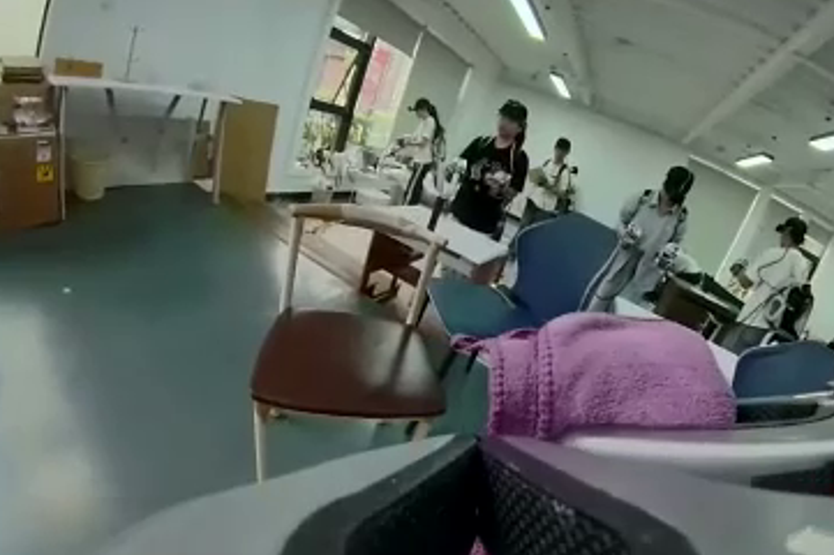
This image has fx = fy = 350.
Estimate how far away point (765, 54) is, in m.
2.047
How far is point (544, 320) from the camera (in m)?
1.194
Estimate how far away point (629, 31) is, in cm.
288.6
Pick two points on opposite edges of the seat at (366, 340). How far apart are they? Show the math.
Actual size ≈ 37.9 cm
Edge pixels: (263, 342), (423, 340)
Apparent size = sqrt((423 - 263)^2 + (342 - 340)^2) = 160 px
